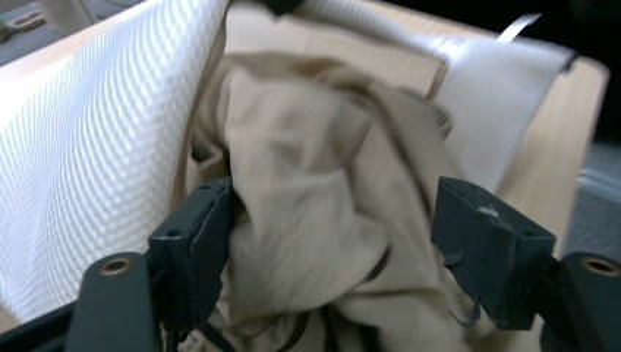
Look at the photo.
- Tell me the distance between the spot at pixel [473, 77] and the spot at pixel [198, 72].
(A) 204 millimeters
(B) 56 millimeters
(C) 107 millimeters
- (A) 204 millimeters
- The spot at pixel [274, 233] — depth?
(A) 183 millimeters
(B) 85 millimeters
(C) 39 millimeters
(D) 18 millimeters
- (B) 85 millimeters
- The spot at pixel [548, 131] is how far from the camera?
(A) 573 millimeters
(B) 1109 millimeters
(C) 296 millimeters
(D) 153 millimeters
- (C) 296 millimeters
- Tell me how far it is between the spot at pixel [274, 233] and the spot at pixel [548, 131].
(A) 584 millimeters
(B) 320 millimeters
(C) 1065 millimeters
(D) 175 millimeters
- (B) 320 millimeters
